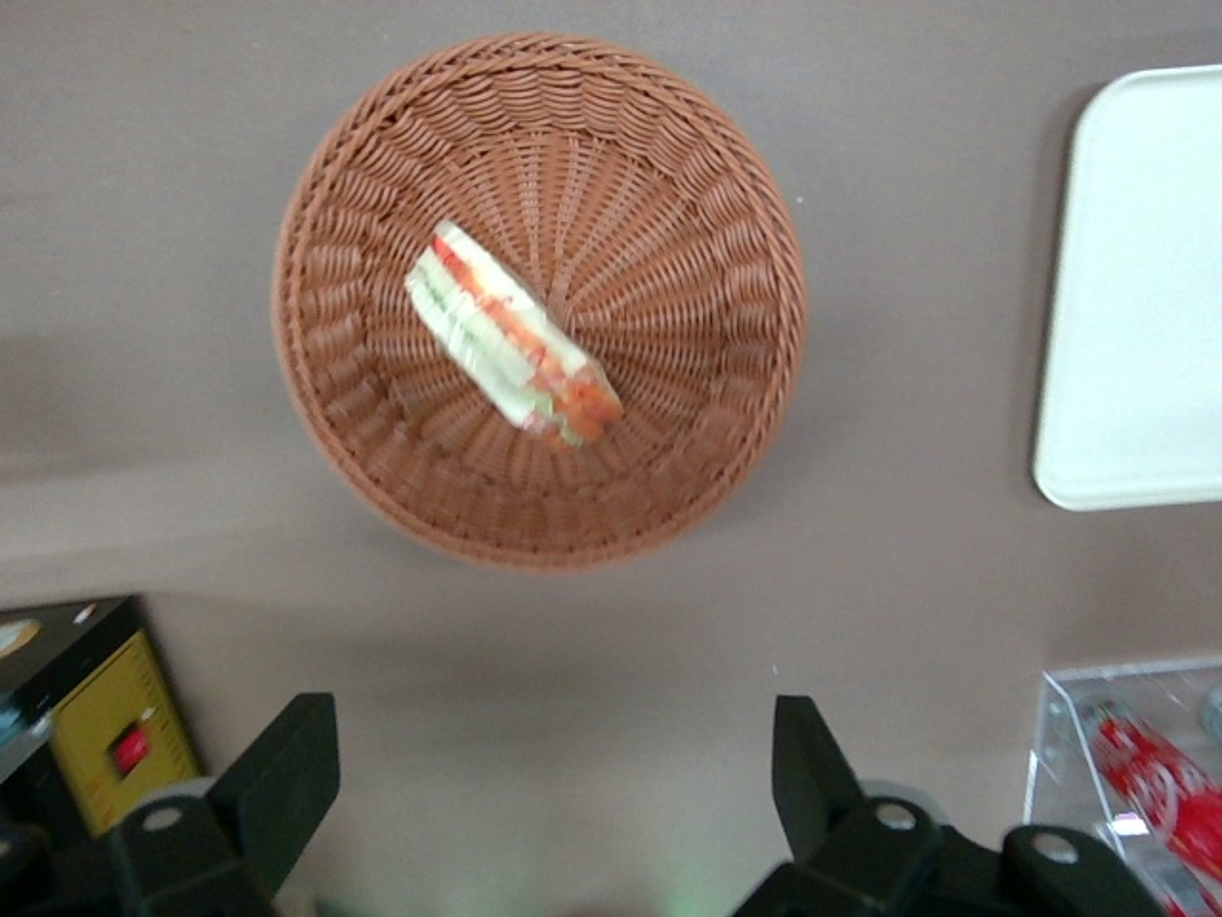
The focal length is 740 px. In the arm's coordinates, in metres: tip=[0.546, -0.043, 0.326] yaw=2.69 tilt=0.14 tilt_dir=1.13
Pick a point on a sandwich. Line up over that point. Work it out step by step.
Sandwich: at (512, 335)
Going straight down, the gripper lands at: (588, 435)
Gap right in the image ≈ -0.036 m
Gap up in the image ≈ 0.053 m
Image right, in the arm's axes = (cos(yaw), sin(yaw)) = (cos(2.69), sin(2.69)) = (-0.900, 0.436)
Image up, in the arm's axes = (-sin(yaw), cos(yaw)) = (-0.436, -0.900)
Move = gap right * image right + gap up * image up = -0.036 * (-0.900, 0.436) + 0.053 * (-0.436, -0.900) = (0.009, -0.063) m
Goal = tip + move = (0.546, -0.043) + (0.009, -0.063) = (0.555, -0.106) m
Distance to move = sqrt(0.009^2 + (-0.063)^2) = 0.064 m
Already lined up (within 0.02 m)? 0.064 >= 0.02, so no
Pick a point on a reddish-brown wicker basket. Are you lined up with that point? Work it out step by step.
Reddish-brown wicker basket: at (365, 440)
Going straight down, the gripper lands at: (588, 435)
Gap right in the image ≈ -0.136 m
Gap up in the image ≈ -0.017 m
Image right, in the arm's axes = (cos(yaw), sin(yaw)) = (cos(2.69), sin(2.69)) = (-0.900, 0.436)
Image up, in the arm's axes = (-sin(yaw), cos(yaw)) = (-0.436, -0.900)
Move = gap right * image right + gap up * image up = -0.136 * (-0.900, 0.436) + (-0.017) * (-0.436, -0.900) = (0.130, -0.044) m
Goal = tip + move = (0.546, -0.043) + (0.130, -0.044) = (0.676, -0.087) m
Distance to move = sqrt(0.130^2 + (-0.044)^2) = 0.137 m
Lined up (within 0.02 m)? 0.137 >= 0.02, so no
